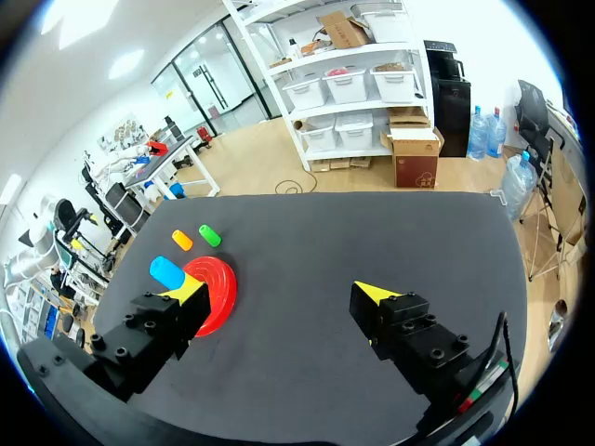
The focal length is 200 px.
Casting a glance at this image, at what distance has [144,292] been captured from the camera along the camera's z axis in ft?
1.414

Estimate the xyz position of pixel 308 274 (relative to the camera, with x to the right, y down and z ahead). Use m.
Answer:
(0.035, 0.093, 0.309)

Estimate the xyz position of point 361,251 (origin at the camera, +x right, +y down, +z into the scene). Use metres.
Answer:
(0.120, 0.055, 0.298)

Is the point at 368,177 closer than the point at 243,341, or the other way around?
the point at 243,341

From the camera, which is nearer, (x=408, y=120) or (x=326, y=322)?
(x=326, y=322)

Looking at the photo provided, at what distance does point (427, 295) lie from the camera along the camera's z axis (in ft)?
0.674

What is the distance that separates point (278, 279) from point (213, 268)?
140mm

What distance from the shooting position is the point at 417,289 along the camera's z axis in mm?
218

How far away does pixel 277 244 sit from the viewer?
0.378 metres

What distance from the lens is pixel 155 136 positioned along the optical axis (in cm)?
338.7

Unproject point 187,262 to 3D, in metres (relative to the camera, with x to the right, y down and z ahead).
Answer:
(-0.251, 0.114, 0.445)

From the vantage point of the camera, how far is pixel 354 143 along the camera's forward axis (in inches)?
57.76

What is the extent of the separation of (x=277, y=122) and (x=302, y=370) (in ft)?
11.407

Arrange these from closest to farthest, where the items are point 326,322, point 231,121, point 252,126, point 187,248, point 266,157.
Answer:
1. point 326,322
2. point 187,248
3. point 266,157
4. point 252,126
5. point 231,121

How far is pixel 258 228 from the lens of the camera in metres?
0.430

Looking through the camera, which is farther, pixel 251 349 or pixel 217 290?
pixel 217 290

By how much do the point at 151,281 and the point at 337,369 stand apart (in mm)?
531

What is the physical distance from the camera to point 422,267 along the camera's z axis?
0.772 feet

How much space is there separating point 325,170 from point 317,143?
0.255 m

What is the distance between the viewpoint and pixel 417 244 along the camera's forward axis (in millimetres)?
261

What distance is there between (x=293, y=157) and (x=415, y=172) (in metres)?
1.295

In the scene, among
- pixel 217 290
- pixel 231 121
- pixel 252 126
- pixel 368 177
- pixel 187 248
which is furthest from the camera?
pixel 231 121

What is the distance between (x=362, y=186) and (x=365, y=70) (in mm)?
925
